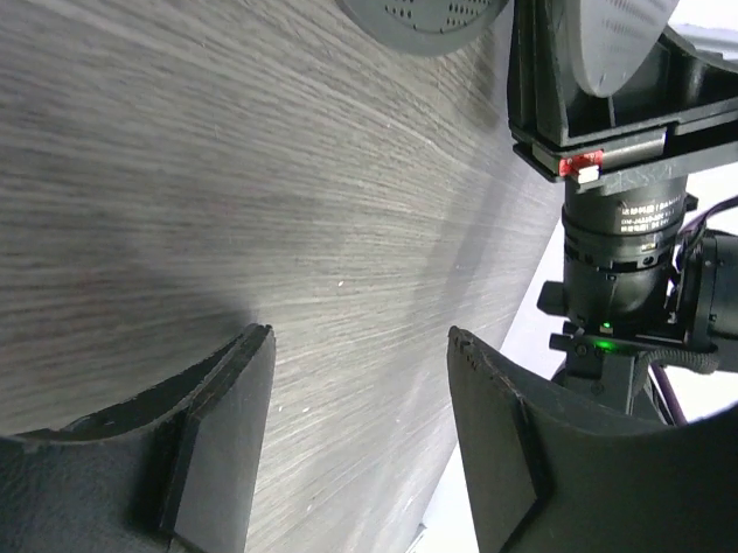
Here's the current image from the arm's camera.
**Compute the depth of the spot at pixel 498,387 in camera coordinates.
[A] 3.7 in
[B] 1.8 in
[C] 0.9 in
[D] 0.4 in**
[A] 3.7 in

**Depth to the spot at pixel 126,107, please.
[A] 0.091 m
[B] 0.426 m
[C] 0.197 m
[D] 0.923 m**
[A] 0.091 m

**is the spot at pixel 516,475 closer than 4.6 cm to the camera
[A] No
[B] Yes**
[A] No

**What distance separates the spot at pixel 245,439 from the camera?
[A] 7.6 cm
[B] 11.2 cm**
[B] 11.2 cm

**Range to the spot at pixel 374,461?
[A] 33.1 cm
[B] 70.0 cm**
[A] 33.1 cm

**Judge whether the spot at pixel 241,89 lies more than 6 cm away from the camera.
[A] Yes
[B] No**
[A] Yes

